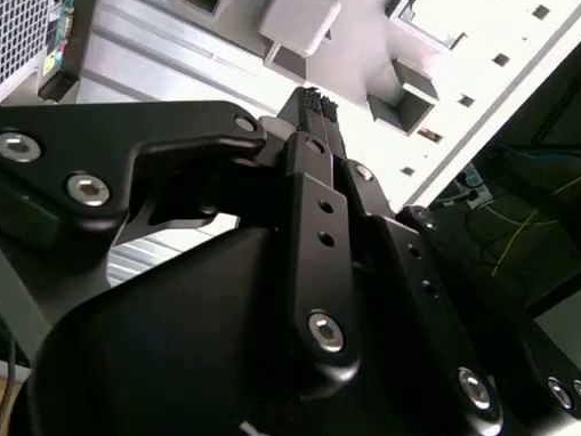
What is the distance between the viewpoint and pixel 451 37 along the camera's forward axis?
0.320 metres

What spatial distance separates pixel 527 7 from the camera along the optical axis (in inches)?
12.80

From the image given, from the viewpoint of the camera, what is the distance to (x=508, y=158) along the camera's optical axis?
135.6cm

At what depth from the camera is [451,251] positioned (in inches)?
4.89

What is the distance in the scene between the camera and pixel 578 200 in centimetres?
146.8

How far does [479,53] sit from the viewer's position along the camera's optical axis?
346 millimetres

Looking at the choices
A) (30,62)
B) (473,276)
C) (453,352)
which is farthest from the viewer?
(30,62)

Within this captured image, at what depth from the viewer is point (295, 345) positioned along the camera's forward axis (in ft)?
0.221

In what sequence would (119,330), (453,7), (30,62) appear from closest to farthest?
(119,330), (30,62), (453,7)

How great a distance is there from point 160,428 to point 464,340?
5.9 centimetres

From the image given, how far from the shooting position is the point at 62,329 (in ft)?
0.196

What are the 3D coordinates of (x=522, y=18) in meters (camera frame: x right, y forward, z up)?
(0.170, 0.330, 0.146)

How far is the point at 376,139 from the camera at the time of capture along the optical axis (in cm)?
40.0

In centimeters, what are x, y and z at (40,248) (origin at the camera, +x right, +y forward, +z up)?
(-4.0, 7.1, -0.5)

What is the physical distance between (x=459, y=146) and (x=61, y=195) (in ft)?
1.273

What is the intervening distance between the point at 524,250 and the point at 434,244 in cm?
167.7

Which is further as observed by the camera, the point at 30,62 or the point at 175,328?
the point at 30,62

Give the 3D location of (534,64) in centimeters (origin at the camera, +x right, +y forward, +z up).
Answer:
(19.0, 35.4, 12.0)

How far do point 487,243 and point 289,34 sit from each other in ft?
5.130

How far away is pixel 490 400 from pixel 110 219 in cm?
7.0

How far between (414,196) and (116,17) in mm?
304

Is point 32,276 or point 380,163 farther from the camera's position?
point 380,163
